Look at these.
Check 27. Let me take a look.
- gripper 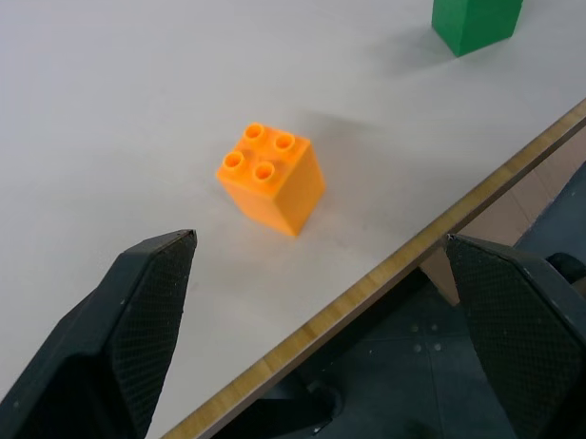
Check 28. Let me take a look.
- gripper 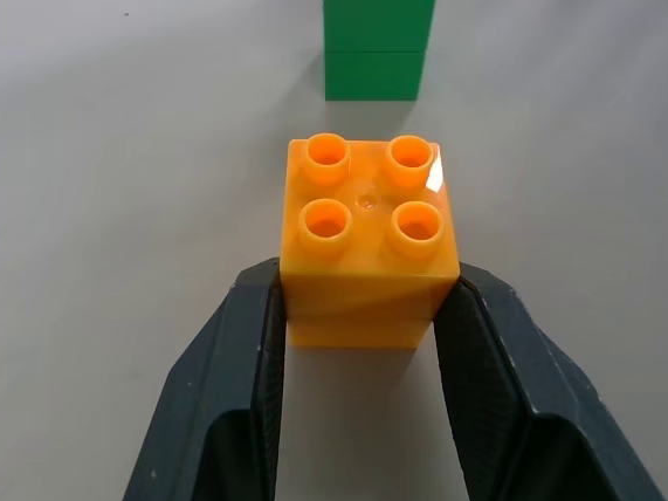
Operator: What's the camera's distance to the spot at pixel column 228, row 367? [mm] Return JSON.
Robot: {"value_mm": 64}
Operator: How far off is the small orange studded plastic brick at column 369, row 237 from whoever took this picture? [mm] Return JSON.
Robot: {"value_mm": 85}
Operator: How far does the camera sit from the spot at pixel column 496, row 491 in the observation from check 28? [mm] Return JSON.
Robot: {"value_mm": 67}
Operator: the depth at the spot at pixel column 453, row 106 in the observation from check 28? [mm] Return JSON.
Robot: {"value_mm": 148}
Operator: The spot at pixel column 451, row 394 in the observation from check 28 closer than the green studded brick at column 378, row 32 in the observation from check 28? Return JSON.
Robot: {"value": true}
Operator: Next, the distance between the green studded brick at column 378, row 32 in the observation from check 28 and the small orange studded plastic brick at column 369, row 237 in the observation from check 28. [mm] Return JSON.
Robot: {"value_mm": 80}
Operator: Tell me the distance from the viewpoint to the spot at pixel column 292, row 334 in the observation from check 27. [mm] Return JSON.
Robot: {"value_mm": 165}
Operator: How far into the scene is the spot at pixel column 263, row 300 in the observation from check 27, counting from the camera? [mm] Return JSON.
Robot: {"value_mm": 169}
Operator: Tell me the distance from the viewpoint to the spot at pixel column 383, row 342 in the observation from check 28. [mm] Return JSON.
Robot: {"value_mm": 99}
